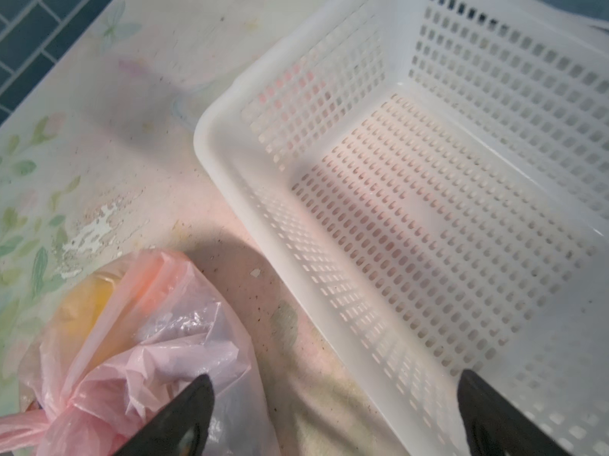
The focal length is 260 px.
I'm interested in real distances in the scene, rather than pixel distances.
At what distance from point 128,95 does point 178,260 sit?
33.8 cm

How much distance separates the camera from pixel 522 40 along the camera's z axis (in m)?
0.192

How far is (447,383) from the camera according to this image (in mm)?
213

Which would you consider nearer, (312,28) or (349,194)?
(312,28)

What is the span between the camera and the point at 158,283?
0.801ft

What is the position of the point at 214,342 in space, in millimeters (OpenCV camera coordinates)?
(-70, 84, 207)

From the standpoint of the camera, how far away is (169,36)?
46.2 cm

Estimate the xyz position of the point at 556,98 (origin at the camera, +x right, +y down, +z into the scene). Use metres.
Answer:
(0.205, -0.099, 0.193)

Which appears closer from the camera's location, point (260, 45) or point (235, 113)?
point (235, 113)

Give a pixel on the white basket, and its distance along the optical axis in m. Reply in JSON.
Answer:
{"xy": [216, 166], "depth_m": 0.199}

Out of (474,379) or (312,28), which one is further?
(312,28)

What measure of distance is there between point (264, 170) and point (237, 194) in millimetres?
107

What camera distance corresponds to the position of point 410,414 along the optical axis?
0.408 feet

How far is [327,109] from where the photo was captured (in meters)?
0.281

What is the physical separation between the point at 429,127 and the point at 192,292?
0.973 feet

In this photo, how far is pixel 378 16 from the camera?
0.243 metres

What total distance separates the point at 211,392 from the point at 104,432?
15.2cm

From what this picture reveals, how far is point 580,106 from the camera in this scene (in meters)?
0.186
